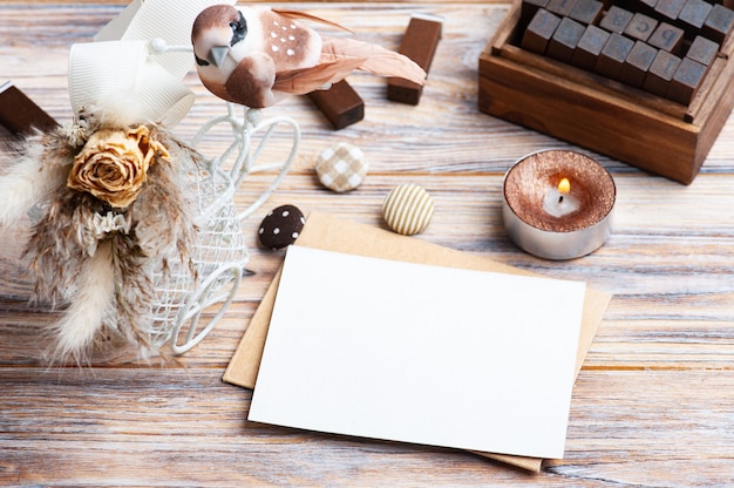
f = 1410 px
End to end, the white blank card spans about 10.4 cm.
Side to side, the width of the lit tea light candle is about 3.8 cm.
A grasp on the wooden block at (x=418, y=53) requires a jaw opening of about 1.4 cm.
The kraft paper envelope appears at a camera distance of 50.4 cm.
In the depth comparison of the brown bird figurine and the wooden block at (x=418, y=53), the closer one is the brown bird figurine.
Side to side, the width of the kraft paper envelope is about 11.8 cm.
